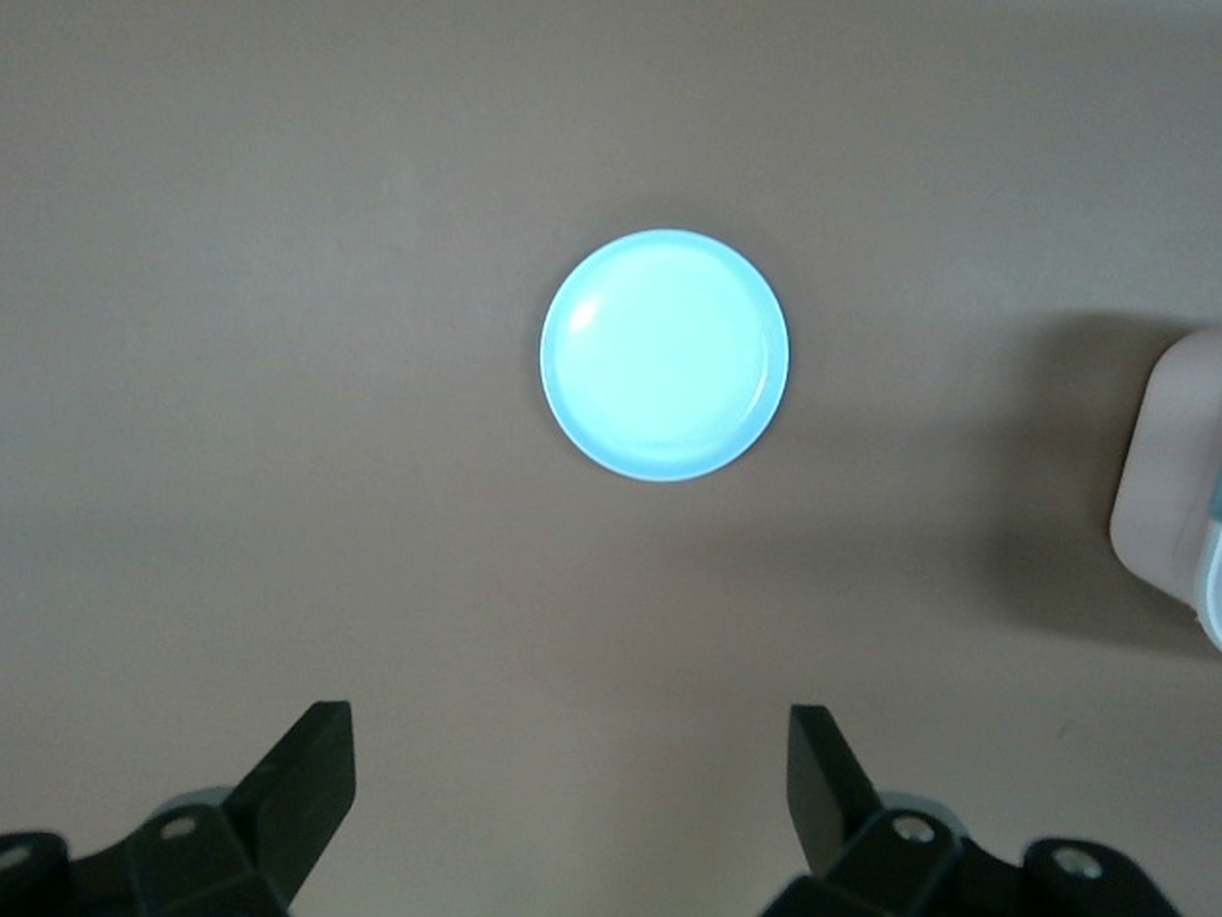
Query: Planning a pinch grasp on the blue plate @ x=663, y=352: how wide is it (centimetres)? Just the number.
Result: 18.5
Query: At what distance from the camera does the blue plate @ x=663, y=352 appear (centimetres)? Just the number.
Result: 56.6
